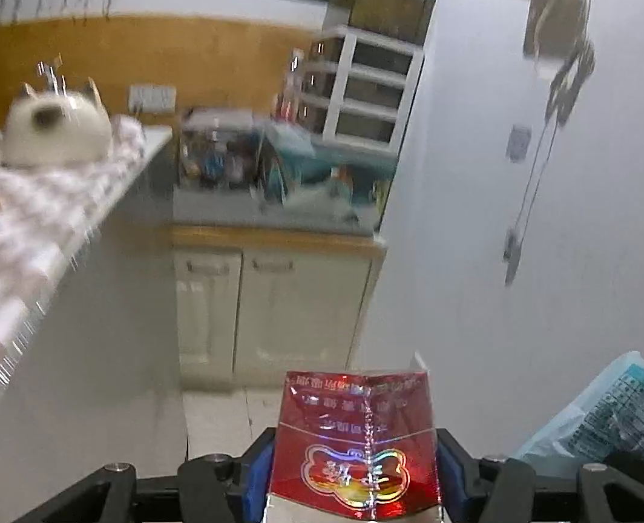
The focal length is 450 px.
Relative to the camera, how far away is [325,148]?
3.590 feet

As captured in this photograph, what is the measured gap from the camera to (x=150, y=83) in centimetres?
141.2

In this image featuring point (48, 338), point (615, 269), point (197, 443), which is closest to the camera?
point (48, 338)

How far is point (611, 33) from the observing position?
47.9cm

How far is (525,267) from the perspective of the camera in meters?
0.650

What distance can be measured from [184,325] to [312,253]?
15.14 inches

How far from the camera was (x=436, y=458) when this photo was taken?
115mm

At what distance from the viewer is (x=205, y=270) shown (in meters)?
1.105

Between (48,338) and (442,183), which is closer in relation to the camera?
(48,338)

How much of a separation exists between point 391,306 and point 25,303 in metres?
0.962

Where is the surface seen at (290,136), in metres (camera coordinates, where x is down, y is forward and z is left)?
(-0.311, 1.095, 0.081)

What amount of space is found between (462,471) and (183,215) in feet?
3.453

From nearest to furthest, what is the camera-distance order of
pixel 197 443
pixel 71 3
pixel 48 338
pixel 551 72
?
pixel 48 338 → pixel 551 72 → pixel 197 443 → pixel 71 3

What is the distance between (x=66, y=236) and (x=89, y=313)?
0.227ft

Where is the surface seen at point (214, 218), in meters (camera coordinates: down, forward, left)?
(-0.109, 1.082, 0.260)

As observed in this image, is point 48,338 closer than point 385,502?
No

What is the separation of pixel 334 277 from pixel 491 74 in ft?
2.159

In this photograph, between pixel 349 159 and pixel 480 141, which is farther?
pixel 349 159

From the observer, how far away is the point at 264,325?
4.007ft

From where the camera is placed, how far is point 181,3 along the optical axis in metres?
1.339

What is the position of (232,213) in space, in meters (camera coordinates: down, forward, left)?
(-0.122, 1.120, 0.223)

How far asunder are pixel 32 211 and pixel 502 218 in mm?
672

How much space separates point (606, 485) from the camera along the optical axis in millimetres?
72
